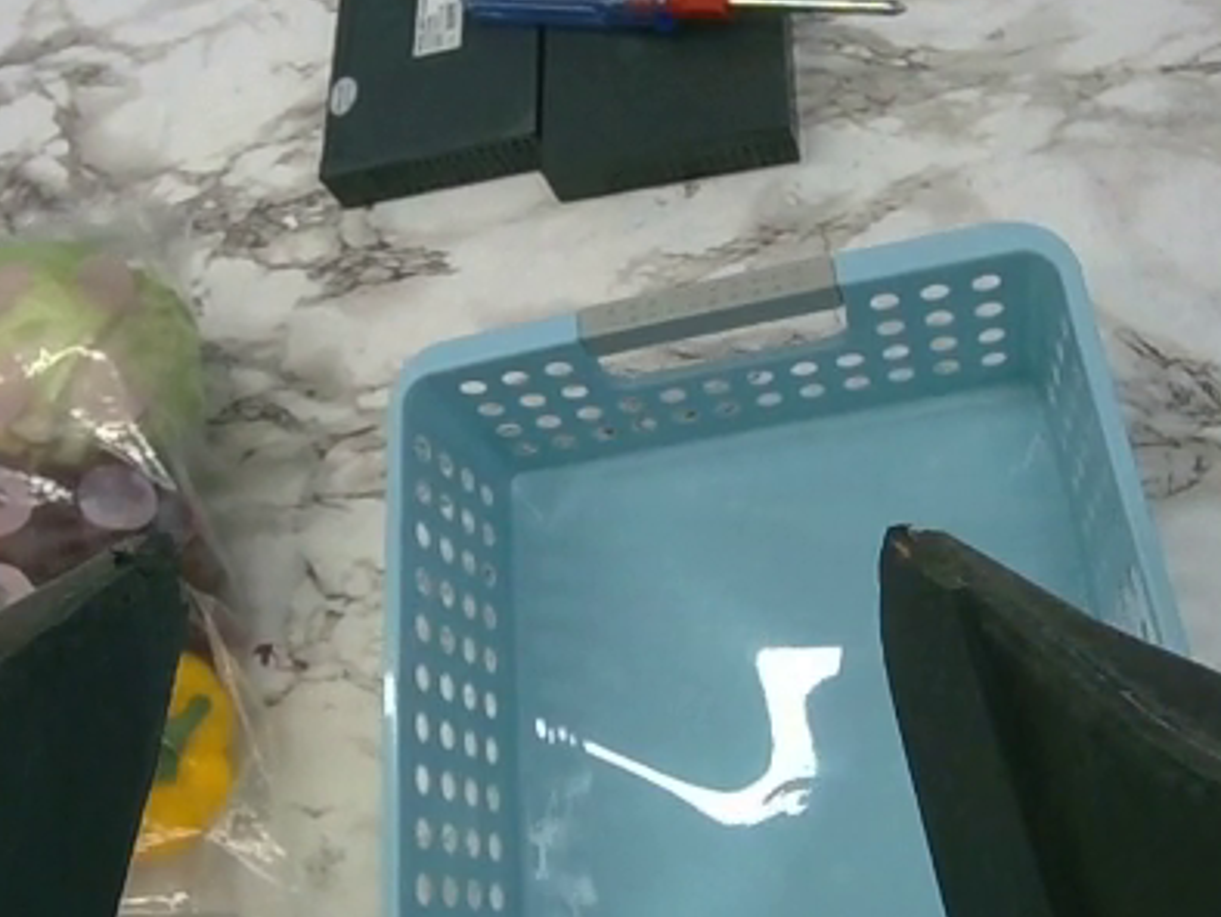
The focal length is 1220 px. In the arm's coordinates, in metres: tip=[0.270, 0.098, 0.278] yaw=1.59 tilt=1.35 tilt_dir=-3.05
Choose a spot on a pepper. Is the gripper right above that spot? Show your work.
Pepper: at (196, 738)
Going straight down, the gripper lands at: (841, 835)
Error right in the image ≈ -0.210 m
Error up in the image ≈ 0.037 m
Image right, in the arm's axes = (cos(yaw), sin(yaw)) = (cos(1.59), sin(1.59)) = (-0.019, 1.000)
Image up, in the arm's axes = (-sin(yaw), cos(yaw)) = (-1.000, -0.019)
Move = error right × image right + error up × image up = -0.210 × (-0.019, 1.000) + 0.037 × (-1.000, -0.019) = (-0.033, -0.211) m
New position = tip + move = (0.270, 0.098) + (-0.033, -0.211) = (0.237, -0.113) m
Distance to move = √((-0.033)² + (-0.211)²) = 0.214 m
Lined up (within 0.02 m)? 0.214 ≥ 0.02, so no
